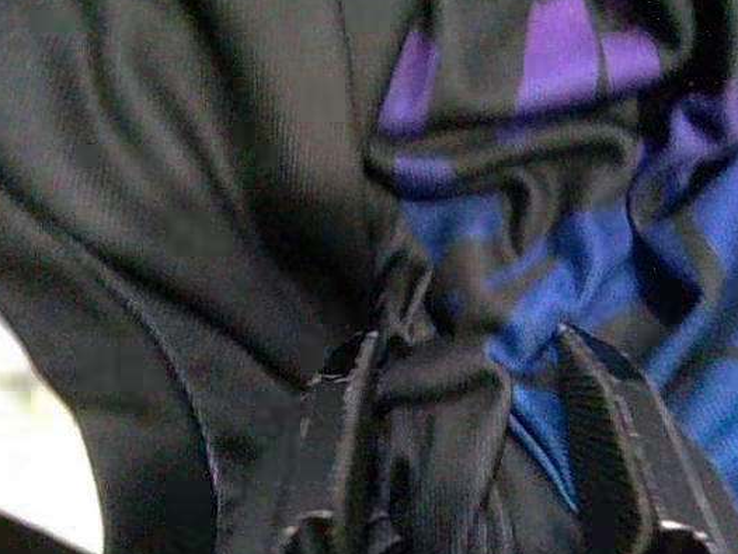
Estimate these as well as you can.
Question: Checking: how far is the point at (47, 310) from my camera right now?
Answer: The point at (47, 310) sits about 10.9 centimetres away.

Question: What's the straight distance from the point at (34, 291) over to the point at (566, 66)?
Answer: Looks like 10.9 centimetres.

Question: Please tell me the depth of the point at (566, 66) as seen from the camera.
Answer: It's roughly 11.2 centimetres from the lens.

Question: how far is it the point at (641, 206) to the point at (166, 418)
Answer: About 10.3 centimetres apart.

